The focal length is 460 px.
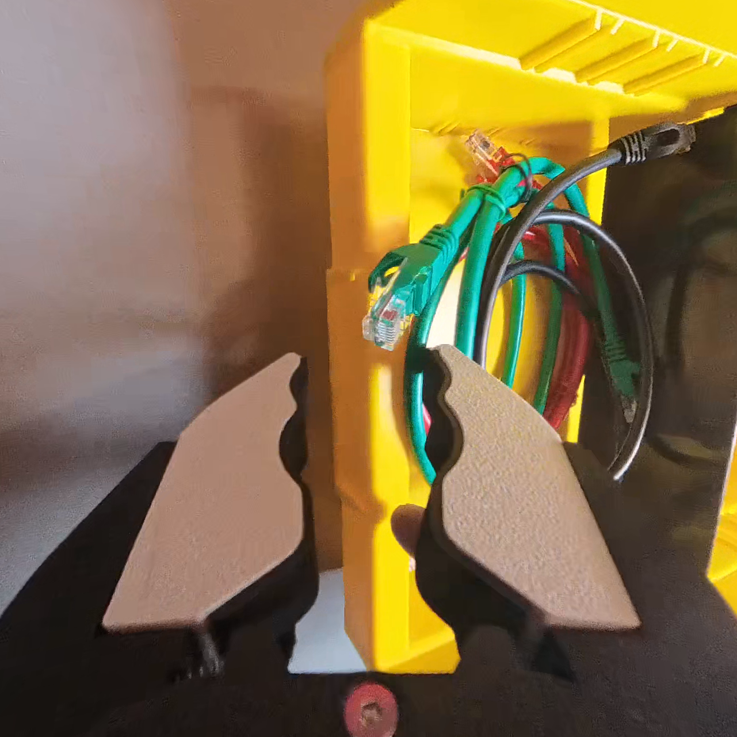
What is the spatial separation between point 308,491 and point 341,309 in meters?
0.086

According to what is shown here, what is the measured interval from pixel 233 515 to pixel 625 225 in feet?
0.718

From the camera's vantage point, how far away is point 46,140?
136mm

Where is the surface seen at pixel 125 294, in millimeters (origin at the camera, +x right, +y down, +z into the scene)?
(-79, -24, 152)

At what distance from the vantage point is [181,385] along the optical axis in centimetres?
16.4

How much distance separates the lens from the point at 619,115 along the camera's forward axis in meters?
0.178

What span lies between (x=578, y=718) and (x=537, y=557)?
2.4cm

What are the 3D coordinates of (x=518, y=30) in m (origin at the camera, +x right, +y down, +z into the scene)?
(0.038, -0.087, 0.123)

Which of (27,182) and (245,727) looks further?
(27,182)

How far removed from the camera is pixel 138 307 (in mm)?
154

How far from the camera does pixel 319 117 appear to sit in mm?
169

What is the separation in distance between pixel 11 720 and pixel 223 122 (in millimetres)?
160

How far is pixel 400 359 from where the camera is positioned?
0.138 metres

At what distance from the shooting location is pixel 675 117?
184mm

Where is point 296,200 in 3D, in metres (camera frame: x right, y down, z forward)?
(-0.026, -0.060, 0.171)

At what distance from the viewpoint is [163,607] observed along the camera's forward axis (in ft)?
0.205

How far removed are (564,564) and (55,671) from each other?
69mm

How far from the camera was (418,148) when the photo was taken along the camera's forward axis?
0.181 metres

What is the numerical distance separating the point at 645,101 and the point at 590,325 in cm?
8.9
